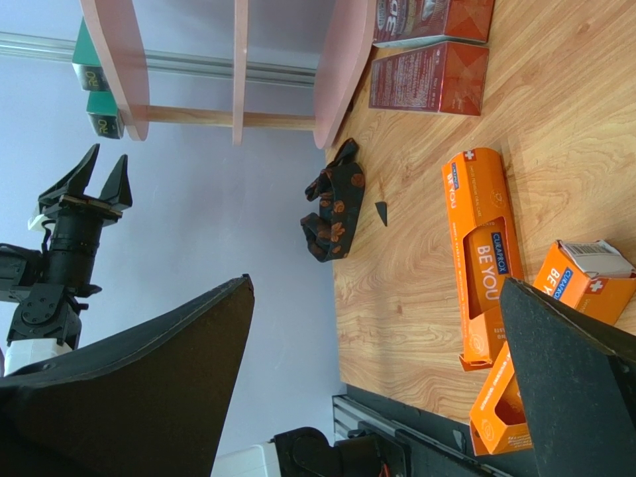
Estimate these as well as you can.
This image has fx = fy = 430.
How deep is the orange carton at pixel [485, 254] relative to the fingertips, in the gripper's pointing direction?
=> 0.112 m
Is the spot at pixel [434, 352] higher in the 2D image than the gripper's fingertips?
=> No
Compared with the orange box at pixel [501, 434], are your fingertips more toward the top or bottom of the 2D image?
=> Top
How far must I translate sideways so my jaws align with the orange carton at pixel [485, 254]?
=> Right by 0.082 m
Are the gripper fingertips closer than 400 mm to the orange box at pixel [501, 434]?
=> Yes
